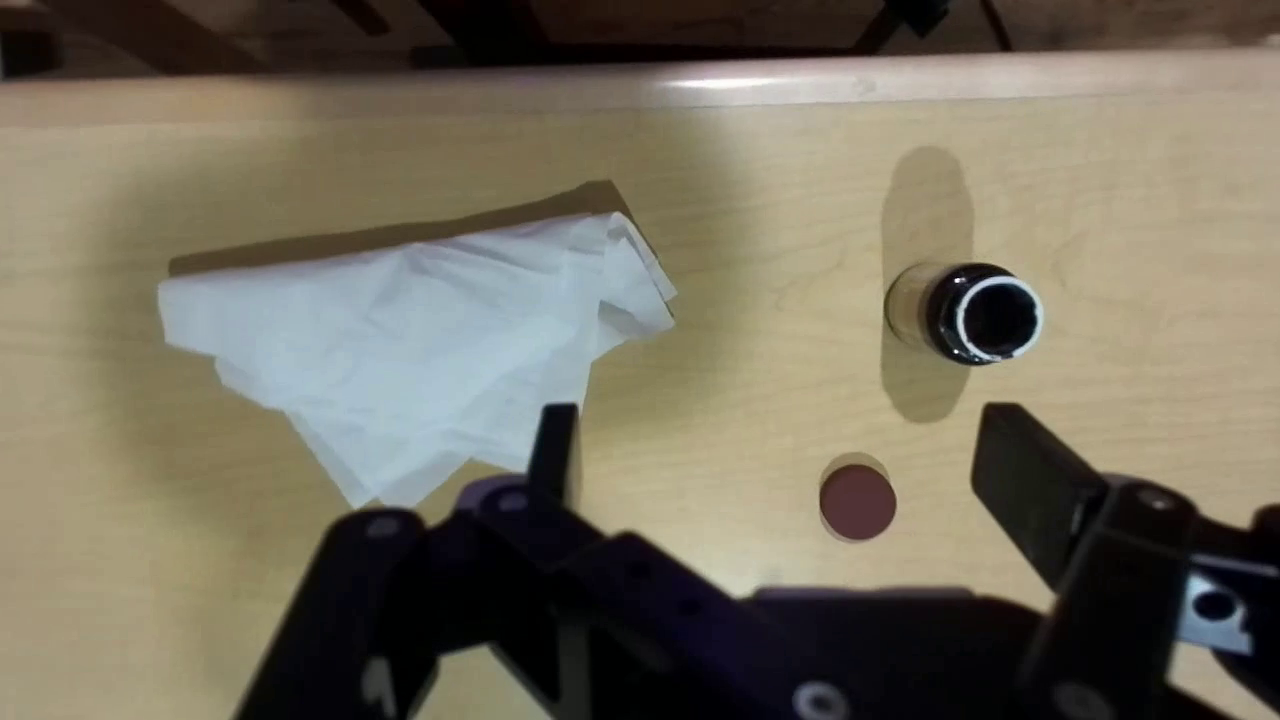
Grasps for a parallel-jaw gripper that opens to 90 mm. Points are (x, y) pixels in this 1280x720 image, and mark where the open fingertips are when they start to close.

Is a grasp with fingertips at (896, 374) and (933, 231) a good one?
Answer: No

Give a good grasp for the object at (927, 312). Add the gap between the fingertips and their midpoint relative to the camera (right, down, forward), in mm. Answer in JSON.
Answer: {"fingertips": [[944, 382], [978, 239]], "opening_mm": 67, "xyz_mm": [147, -23, 339]}

